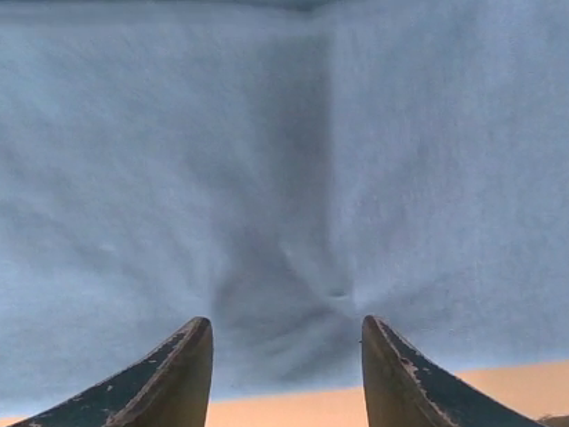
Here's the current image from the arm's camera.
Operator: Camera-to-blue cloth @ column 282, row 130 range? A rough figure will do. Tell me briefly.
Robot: About 14 cm.
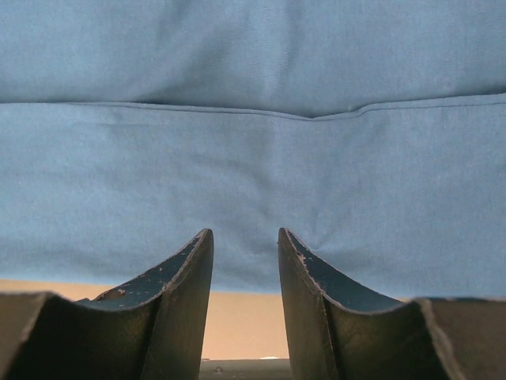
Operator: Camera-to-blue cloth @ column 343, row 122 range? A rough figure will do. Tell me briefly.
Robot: About 17 cm.
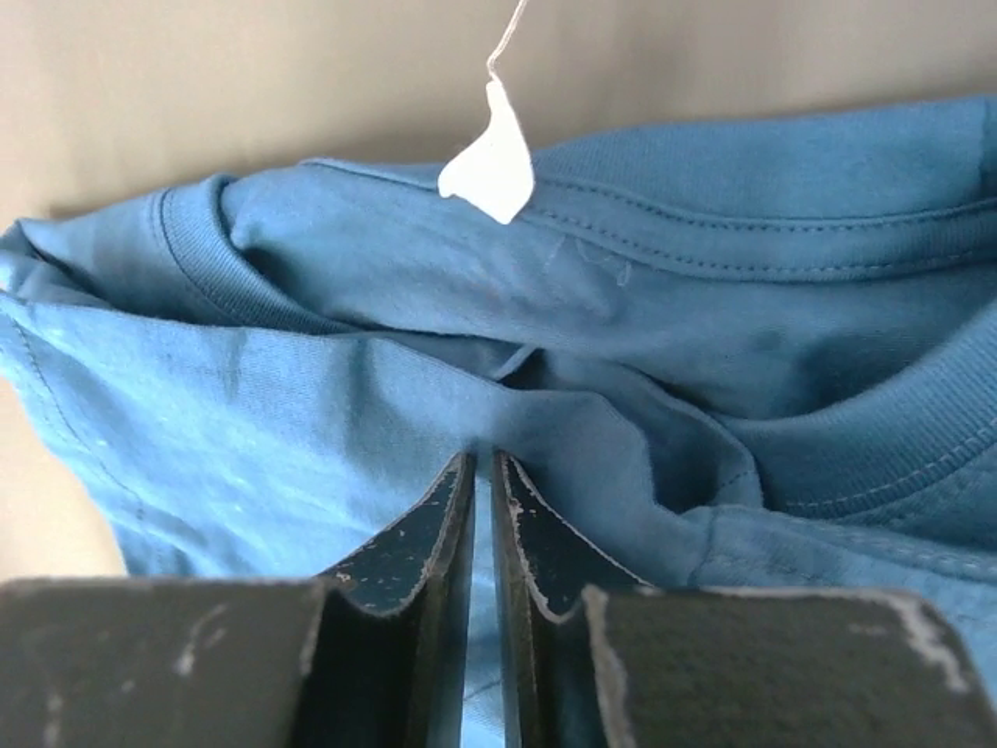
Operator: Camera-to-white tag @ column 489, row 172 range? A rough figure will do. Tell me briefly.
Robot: About 12 cm.
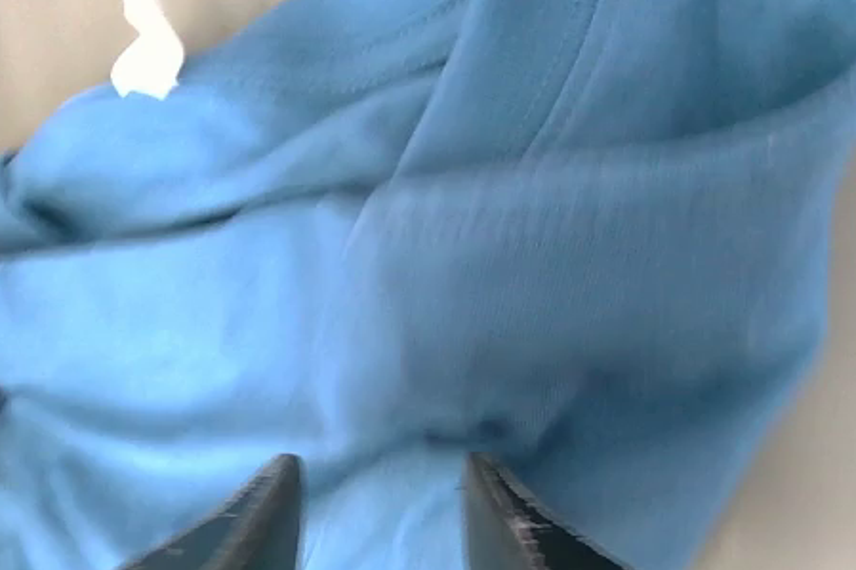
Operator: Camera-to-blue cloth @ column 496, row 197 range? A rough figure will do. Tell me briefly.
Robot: About 13 cm.
